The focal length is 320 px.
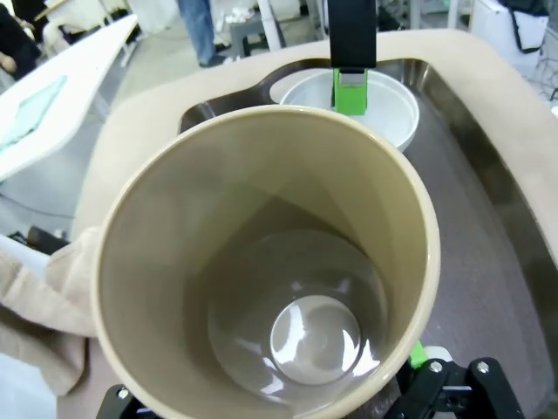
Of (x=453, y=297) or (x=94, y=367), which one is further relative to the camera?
(x=94, y=367)

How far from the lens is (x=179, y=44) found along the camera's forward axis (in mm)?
2375

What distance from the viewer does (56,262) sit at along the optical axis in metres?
0.27

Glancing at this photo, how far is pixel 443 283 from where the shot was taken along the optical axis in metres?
0.20

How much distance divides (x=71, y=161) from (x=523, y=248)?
2070mm

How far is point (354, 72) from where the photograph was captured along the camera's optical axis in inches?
7.73

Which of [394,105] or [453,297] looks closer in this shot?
[453,297]

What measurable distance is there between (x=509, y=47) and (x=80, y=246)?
88.00 inches

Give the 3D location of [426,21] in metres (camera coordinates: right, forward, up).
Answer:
(1.203, 2.048, 1.567)

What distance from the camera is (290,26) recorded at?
217.3 cm

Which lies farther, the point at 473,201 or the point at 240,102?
the point at 240,102

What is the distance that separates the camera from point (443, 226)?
224 mm

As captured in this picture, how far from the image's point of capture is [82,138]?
1735 mm

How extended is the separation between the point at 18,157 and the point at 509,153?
78.2 centimetres

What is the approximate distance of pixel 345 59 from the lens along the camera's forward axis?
18.5 cm

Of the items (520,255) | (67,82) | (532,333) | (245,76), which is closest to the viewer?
(532,333)

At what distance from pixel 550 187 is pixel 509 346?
0.556 ft

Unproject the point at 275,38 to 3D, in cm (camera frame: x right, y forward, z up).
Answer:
(-1.7, 158.3, 97.4)

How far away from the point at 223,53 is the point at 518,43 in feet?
6.53

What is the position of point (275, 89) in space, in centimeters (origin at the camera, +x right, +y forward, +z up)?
(-0.4, 33.1, 13.7)

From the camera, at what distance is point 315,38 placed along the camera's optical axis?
197.2 centimetres

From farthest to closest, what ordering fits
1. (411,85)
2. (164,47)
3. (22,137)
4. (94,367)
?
(164,47), (22,137), (411,85), (94,367)

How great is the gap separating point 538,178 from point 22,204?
2136mm
